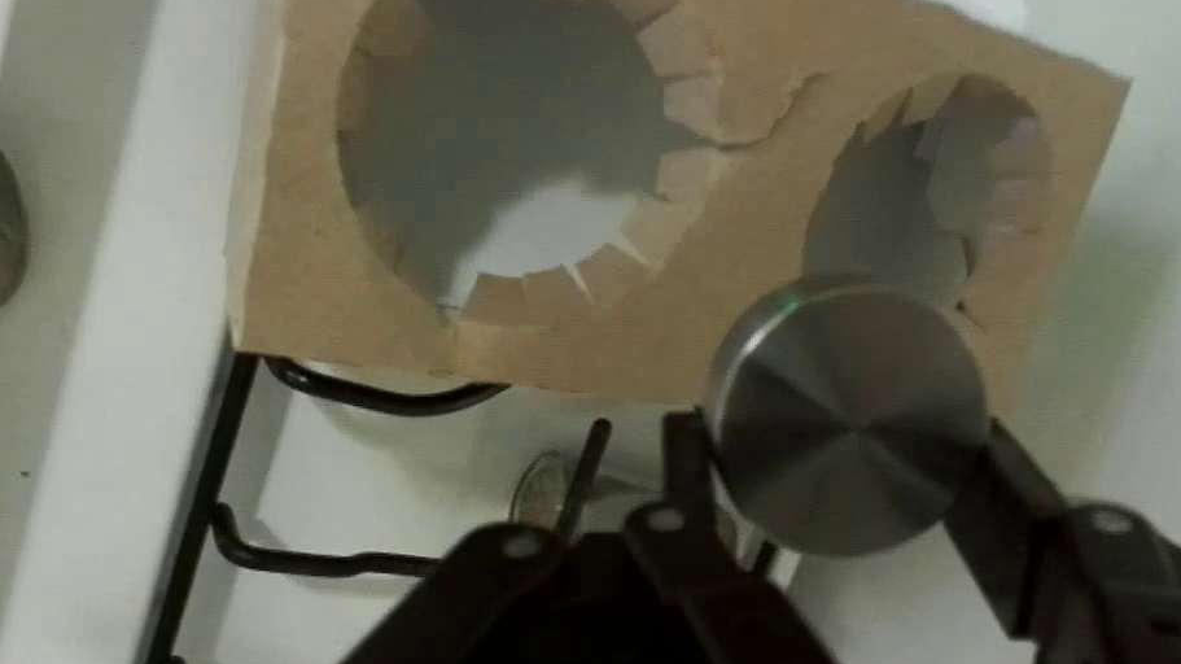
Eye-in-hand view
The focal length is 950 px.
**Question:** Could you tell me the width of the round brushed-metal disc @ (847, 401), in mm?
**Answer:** 45 mm

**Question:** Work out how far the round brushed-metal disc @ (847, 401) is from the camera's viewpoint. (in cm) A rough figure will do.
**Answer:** 15 cm

